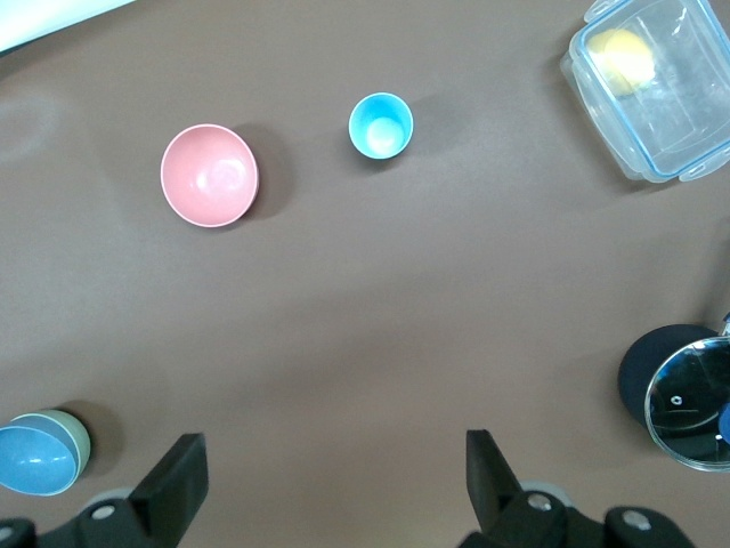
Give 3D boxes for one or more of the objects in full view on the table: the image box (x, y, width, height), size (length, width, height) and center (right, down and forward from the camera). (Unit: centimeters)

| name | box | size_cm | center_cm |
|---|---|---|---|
| blue cup | [349, 92, 65, 68] | [8.2, 7.7, 4.3] | [2.2, -19.4, 58.6] |
| pink bowl | [161, 124, 98, 103] | [13.3, 12.9, 3.8] | [-21.5, -13.7, 62.4] |

